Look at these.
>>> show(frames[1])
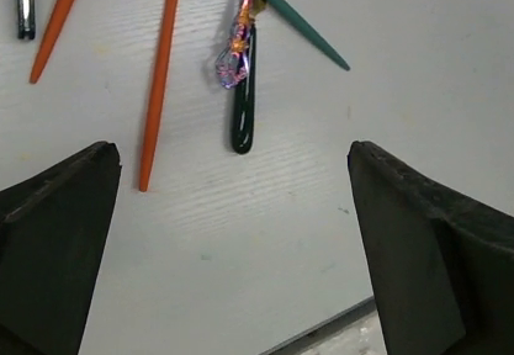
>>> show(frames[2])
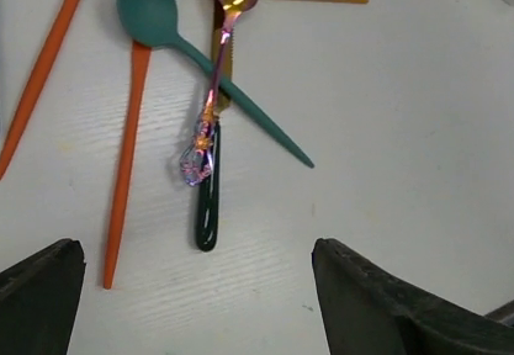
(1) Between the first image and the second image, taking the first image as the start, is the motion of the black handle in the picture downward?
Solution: Yes
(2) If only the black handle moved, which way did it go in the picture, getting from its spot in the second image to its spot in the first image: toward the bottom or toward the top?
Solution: Toward the top
